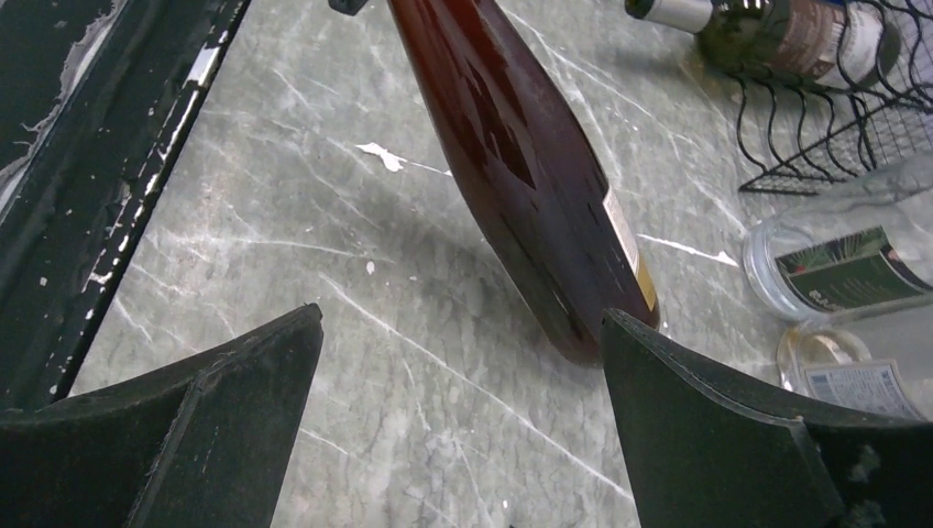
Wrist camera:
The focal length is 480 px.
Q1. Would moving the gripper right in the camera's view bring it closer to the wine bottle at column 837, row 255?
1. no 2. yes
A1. 2

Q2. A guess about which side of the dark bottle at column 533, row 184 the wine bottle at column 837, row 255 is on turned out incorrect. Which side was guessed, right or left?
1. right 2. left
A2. 2

